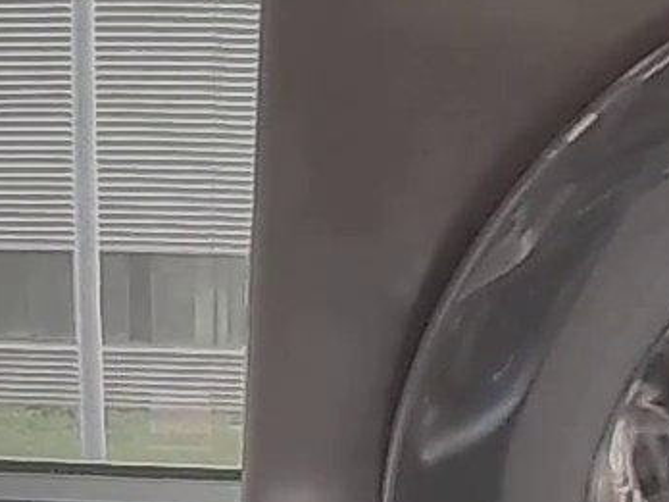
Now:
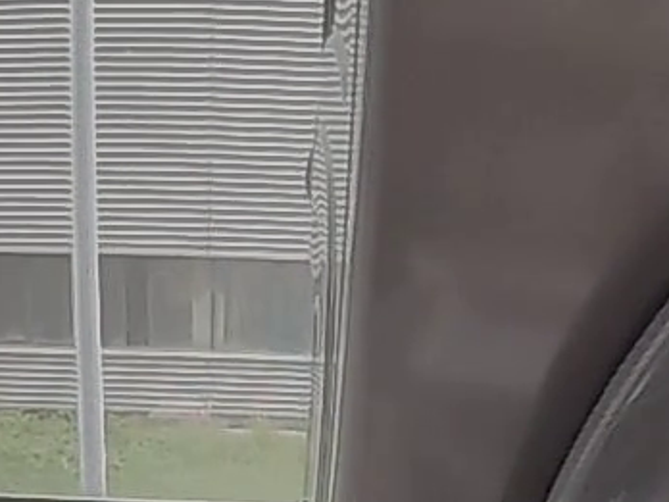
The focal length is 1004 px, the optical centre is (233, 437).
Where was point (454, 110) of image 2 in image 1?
[336, 84]
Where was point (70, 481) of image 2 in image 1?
[68, 451]
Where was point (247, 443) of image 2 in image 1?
[227, 408]
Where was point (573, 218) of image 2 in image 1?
[435, 168]
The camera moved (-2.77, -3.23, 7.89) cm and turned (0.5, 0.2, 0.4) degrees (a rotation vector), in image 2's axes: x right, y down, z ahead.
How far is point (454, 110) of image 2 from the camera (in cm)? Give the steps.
In image 1: (336, 84)
Lens distortion: too large to triangulate
Depth ≈ 27.6 cm
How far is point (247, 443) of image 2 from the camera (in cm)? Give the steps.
In image 1: (227, 408)
Lens distortion: small
Without the rotation = (227, 408) rotated by (-0.5, -0.2, -0.4) degrees = (223, 417)
Shift in y = 417 - 443 = -26 px
Pixels from centre = 417 - 437 = -20 px
Depth = (focal length * move down - pixels from centre * move ahead) / shift = (1004 * (-3.23) - (-20) * 7.89) / (-26) = (-3242.92 - (-157.8)) / (-26) = -3085.12 / (-26) = 118.7 cm
